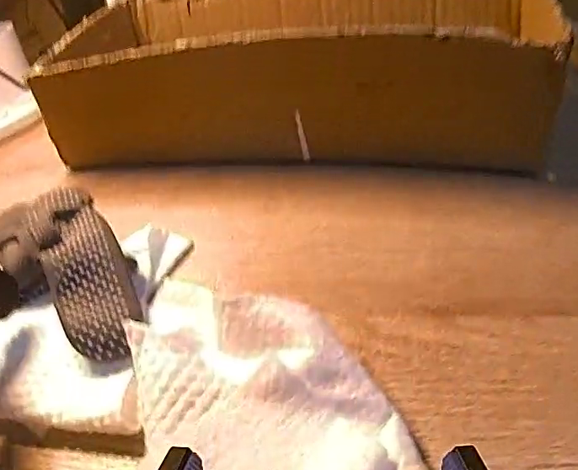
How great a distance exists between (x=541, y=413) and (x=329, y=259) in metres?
0.096

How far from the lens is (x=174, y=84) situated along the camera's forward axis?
0.742 feet

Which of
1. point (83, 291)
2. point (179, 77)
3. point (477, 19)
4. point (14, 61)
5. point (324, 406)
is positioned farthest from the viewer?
point (14, 61)

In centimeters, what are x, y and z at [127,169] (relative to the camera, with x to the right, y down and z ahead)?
(-8.8, -3.8, 27.5)

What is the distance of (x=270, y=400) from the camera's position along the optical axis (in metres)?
0.138

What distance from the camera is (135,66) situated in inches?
8.70

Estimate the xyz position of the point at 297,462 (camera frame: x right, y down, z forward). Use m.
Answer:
(0.002, 0.059, 0.125)

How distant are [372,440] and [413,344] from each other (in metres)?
0.042

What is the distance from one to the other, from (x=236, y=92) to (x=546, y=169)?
0.146 meters

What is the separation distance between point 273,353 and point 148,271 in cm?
7.4

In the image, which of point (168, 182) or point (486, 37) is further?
point (168, 182)

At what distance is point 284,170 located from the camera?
24.8cm

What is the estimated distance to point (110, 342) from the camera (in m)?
0.163

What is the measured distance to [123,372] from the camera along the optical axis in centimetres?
15.8

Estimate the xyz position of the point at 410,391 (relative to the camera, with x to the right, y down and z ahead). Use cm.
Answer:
(3.6, 4.6, 14.7)

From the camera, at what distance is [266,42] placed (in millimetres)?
200

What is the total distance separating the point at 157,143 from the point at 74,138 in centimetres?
5.2

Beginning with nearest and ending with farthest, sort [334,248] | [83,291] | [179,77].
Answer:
[83,291] → [334,248] → [179,77]

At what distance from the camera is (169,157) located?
0.266m

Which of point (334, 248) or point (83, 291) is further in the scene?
point (334, 248)

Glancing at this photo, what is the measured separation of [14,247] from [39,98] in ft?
0.343

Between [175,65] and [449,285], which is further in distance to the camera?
[175,65]

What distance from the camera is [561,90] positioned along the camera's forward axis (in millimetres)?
185
